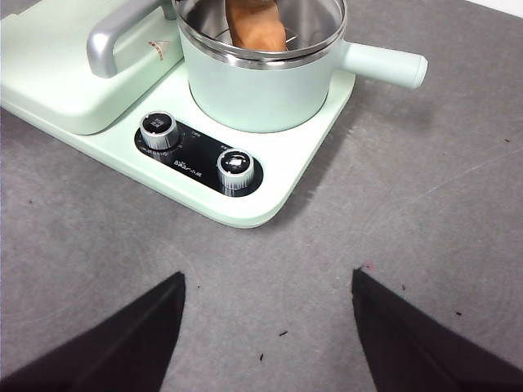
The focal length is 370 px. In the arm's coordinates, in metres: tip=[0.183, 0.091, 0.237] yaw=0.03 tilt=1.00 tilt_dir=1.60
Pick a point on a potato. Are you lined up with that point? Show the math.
Potato: at (254, 25)
Where the gripper would land if lowered vertically: (266, 388)
Gap right in the picture ~ -0.013 m
Gap up in the picture ~ 0.272 m
Picture right, in the arm's axes = (cos(yaw), sin(yaw)) = (cos(0.03), sin(0.03)) = (1.000, 0.030)
Picture up, in the arm's axes = (-sin(yaw), cos(yaw)) = (-0.030, 1.000)
Move = gap right * picture right + gap up * picture up = -0.013 * (1.000, 0.030) + 0.272 * (-0.030, 1.000) = (-0.021, 0.272) m
Target = tip + move = (0.183, 0.091) + (-0.021, 0.272) = (0.162, 0.363) m
Distance to move = sqrt((-0.021)**2 + 0.272**2) = 0.273 m
Lined up (within 0.02 m)? 0.273 >= 0.02, so no
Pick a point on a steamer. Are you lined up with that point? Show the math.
Steamer: at (261, 86)
Where the gripper would land if lowered vertically: (266, 388)
Gap right in the picture ~ -0.007 m
Gap up in the picture ~ 0.216 m
Picture right, in the arm's axes = (cos(yaw), sin(yaw)) = (cos(0.03), sin(0.03)) = (1.000, 0.030)
Picture up, in the arm's axes = (-sin(yaw), cos(yaw)) = (-0.030, 1.000)
Move = gap right * picture right + gap up * picture up = -0.007 * (1.000, 0.030) + 0.216 * (-0.030, 1.000) = (-0.013, 0.216) m
Target = tip + move = (0.183, 0.091) + (-0.013, 0.216) = (0.170, 0.307) m
Distance to move = sqrt((-0.013)**2 + 0.216**2) = 0.216 m
Lined up (within 0.02 m)? 0.216 >= 0.02, so no
